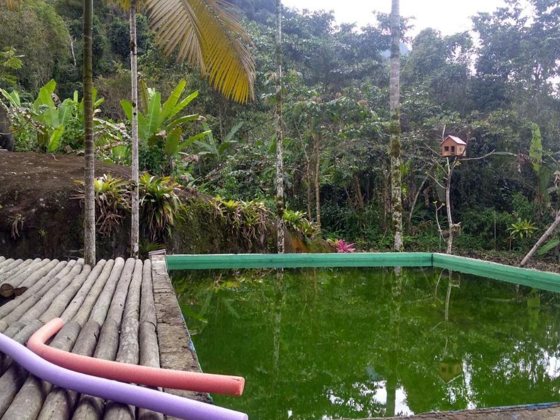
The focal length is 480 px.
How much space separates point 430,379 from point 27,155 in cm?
721

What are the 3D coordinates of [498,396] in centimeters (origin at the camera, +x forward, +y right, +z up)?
(280, 129, -109)

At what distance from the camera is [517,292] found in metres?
5.71

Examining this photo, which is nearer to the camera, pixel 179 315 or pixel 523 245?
pixel 179 315

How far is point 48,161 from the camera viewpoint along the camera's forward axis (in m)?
7.72

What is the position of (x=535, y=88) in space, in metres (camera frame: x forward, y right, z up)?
(11.67, 6.32, 3.00)

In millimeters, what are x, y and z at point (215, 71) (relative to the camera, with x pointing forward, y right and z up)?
(4777, -632, 1375)

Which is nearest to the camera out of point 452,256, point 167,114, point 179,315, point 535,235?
point 179,315

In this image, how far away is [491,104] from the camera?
11.9m

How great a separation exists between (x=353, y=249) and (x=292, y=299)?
5.83 metres

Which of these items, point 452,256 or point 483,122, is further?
point 483,122

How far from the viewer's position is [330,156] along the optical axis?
11.2 metres

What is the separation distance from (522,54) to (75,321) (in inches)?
486

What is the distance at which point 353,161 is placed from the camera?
36.5ft

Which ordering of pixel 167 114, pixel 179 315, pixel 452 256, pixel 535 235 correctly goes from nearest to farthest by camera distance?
pixel 179 315 → pixel 452 256 → pixel 167 114 → pixel 535 235

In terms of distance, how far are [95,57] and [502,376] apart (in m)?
17.9

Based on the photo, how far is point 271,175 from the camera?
11.2 meters

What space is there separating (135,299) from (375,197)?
9571mm

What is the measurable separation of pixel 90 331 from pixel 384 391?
5.63 feet

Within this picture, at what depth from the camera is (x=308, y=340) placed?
3854mm

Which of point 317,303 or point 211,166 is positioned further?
point 211,166

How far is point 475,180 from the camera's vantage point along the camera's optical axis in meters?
11.8

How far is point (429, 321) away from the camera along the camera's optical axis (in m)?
4.42
